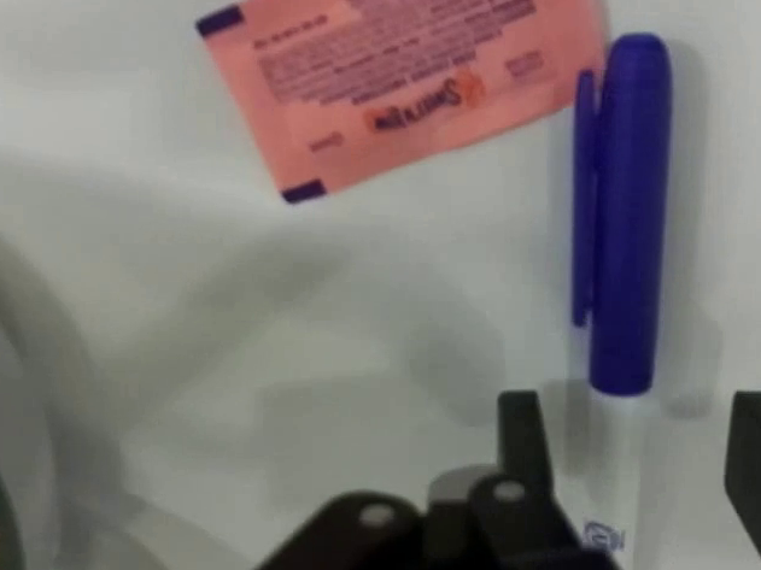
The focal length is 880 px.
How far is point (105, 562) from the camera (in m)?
0.181
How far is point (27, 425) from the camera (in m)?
0.146
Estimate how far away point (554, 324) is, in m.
0.172
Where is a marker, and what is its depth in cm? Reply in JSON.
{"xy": [625, 124], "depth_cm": 14.5}
